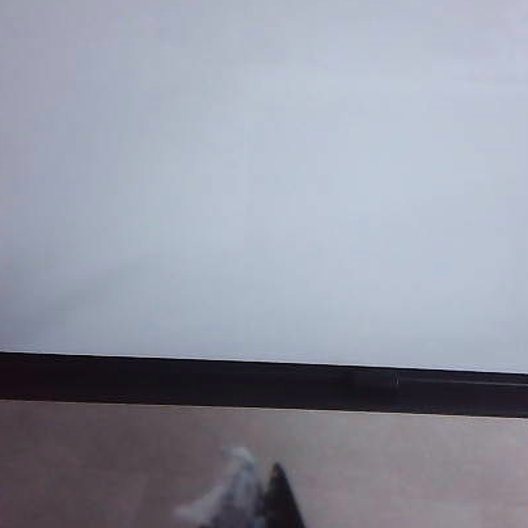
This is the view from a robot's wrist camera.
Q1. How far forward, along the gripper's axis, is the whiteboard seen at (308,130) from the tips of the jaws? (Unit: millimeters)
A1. Looks like 257 mm.

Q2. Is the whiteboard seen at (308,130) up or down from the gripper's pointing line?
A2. Move down.

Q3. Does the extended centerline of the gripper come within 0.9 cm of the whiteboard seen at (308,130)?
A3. No.

